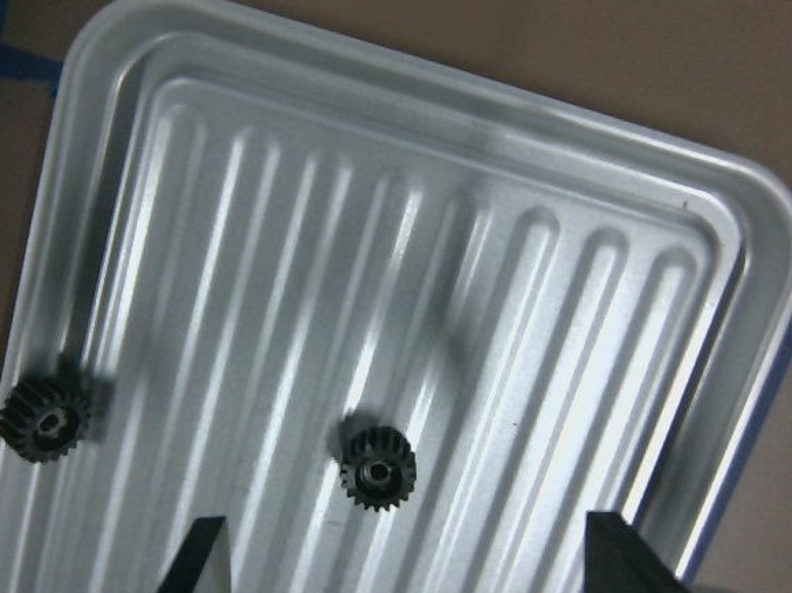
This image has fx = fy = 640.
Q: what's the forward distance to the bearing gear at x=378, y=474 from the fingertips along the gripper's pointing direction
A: 2.3 cm
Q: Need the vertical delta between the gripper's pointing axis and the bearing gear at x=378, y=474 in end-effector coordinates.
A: Up by 0.6 cm
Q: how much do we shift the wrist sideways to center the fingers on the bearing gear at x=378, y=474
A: Left by 0.5 cm
